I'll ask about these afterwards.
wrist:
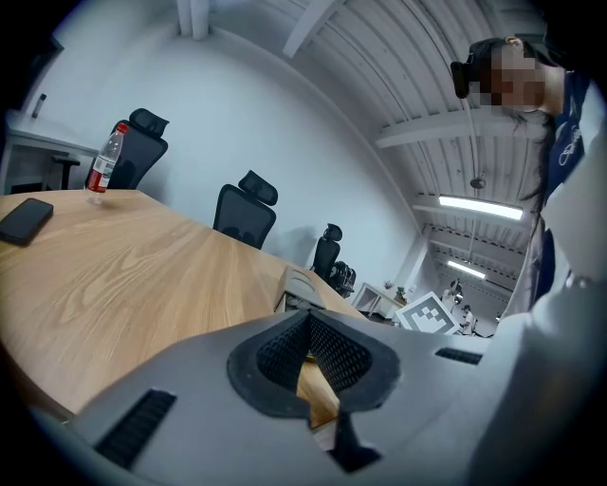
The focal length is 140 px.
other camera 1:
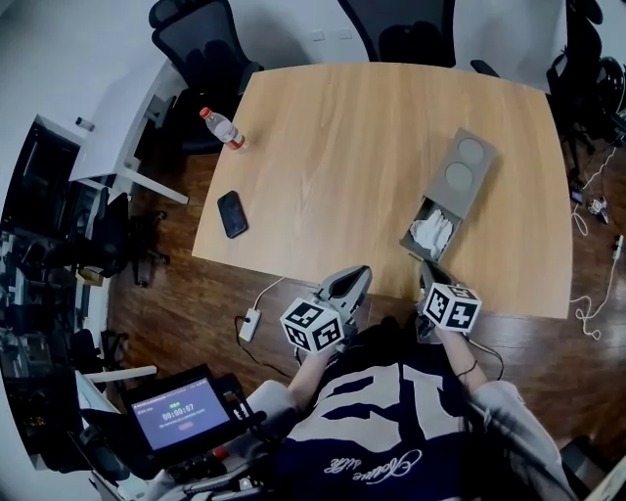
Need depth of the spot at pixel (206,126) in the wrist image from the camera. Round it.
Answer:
1.02m.
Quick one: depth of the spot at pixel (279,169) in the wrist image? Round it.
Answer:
1.49m.
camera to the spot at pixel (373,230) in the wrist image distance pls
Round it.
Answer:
2.43m.
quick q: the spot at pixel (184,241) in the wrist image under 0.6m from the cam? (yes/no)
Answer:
Yes.
